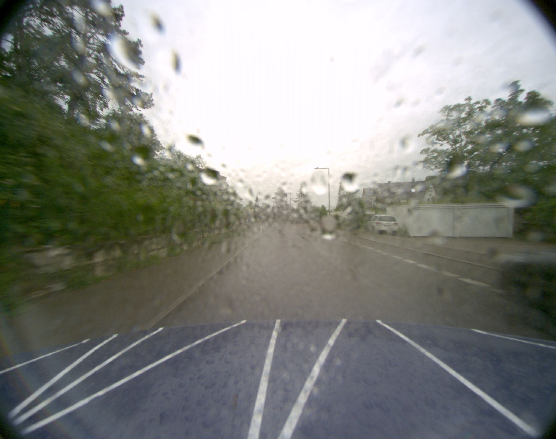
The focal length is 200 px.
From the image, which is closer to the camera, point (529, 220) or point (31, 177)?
point (31, 177)

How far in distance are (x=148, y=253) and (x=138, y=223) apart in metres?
1.17

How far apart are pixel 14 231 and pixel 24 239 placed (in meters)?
0.47

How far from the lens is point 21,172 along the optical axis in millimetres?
5196

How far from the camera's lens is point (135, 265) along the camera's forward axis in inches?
240

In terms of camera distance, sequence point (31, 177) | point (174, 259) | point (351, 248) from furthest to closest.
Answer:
point (351, 248)
point (174, 259)
point (31, 177)

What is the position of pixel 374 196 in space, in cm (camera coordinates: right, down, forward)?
(2525, -670, 5153)

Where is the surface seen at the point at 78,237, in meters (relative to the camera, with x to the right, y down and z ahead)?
(-5.47, 0.44, 5.32)

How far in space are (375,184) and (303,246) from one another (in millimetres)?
48358

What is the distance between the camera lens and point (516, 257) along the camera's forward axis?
21.5ft

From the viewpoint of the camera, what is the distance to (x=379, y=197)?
48.8 m

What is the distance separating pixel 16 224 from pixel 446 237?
802 inches

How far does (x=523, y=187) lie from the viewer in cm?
1251

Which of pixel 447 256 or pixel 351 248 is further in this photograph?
pixel 351 248

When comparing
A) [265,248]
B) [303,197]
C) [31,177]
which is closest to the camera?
[31,177]

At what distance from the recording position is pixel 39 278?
3.82 meters

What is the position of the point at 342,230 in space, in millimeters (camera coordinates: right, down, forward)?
(6678, 956, 20632)

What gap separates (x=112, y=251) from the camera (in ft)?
17.7

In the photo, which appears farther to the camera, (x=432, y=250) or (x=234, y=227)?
(x=234, y=227)

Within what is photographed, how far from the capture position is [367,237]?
14.1m

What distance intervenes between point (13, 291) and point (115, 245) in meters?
2.37

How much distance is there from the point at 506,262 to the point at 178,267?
10542 millimetres

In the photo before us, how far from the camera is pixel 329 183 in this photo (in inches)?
1025
